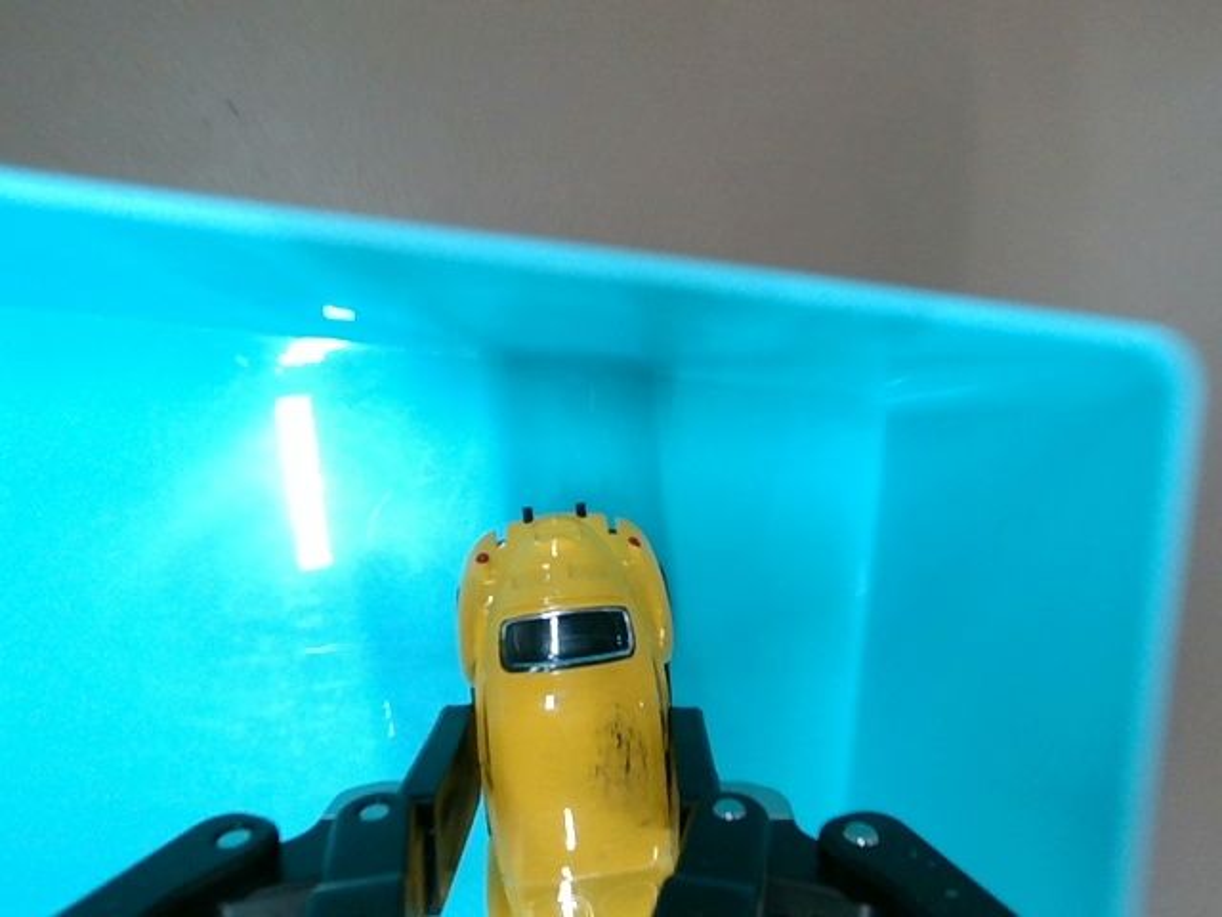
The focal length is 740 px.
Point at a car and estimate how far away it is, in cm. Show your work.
Location: (568, 726)
Edges: (475, 720), (668, 712)
Span in pixels = √((668 − 475)² + (720 − 712)²) = 193 px
Real span ≈ 3.8 cm
Distance = focal length × real span ÷ span in pixels = 740 × 3.8 ÷ 193 = 14.6 cm
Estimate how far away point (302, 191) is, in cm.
19.9
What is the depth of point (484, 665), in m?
0.148
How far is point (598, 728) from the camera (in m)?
0.140
